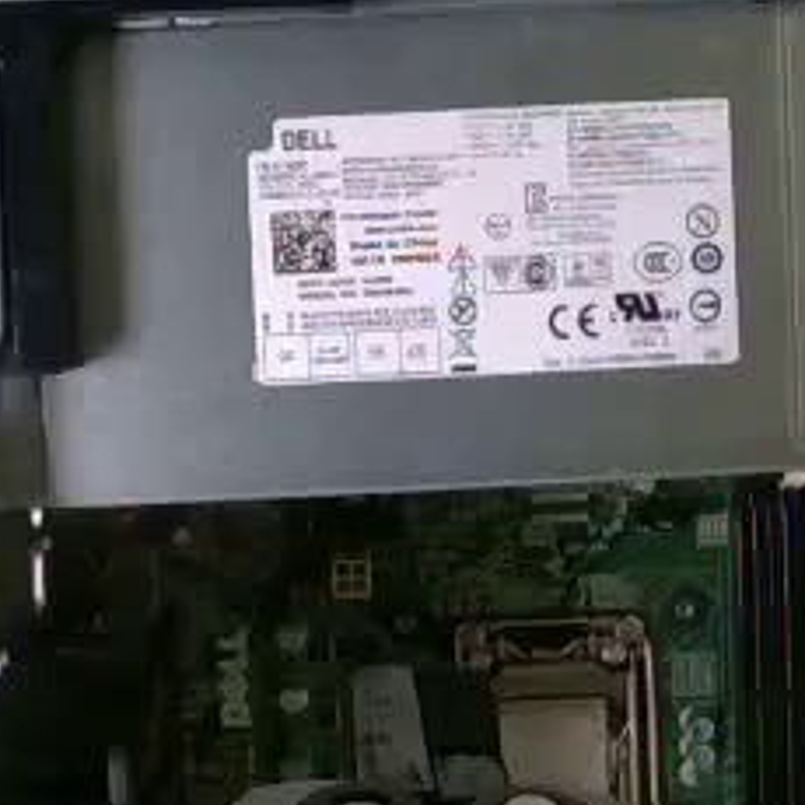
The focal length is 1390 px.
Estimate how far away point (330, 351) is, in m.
0.223
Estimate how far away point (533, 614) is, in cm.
37.0
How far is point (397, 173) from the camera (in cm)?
22.1
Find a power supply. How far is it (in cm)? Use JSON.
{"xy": [414, 239], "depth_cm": 22.2}
